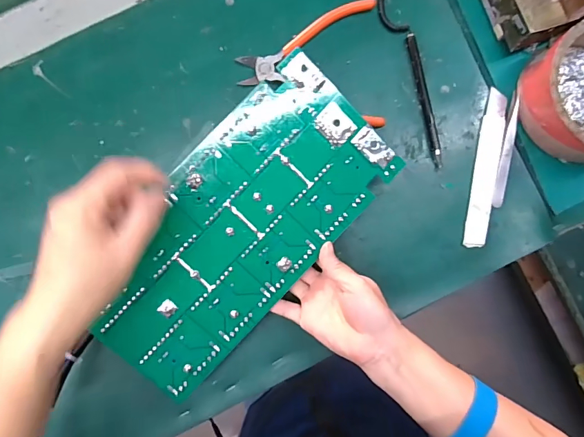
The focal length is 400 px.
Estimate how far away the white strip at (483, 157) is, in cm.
39.7
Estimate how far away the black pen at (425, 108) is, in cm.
40.0
